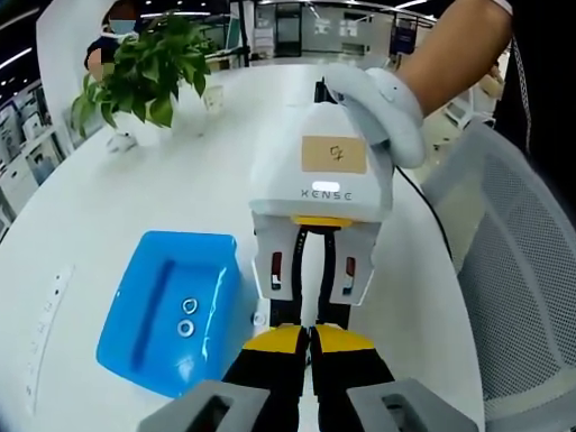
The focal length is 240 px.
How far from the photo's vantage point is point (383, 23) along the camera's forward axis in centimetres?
385.5

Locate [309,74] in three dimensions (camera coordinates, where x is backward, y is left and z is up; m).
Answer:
(-1.092, -0.100, 0.749)

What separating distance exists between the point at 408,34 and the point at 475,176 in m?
5.95

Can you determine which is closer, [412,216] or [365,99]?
[365,99]

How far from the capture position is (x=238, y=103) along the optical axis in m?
0.73

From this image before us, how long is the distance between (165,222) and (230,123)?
368 mm

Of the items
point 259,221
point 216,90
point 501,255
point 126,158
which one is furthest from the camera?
point 216,90

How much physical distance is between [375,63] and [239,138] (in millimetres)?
808

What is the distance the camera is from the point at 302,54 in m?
4.91

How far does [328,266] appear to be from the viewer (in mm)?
161

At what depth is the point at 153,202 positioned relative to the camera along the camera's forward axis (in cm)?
37.3

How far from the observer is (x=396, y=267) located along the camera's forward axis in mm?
262

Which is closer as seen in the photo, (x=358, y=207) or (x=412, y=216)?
(x=358, y=207)

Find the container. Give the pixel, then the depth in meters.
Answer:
(135, 341), 0.194 meters

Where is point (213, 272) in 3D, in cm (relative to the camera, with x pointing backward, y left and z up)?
(-26.8, 8.9, -6.6)

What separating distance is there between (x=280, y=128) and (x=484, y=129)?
34.1cm

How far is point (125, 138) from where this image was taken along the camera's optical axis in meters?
0.54

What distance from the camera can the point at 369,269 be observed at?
0.15m
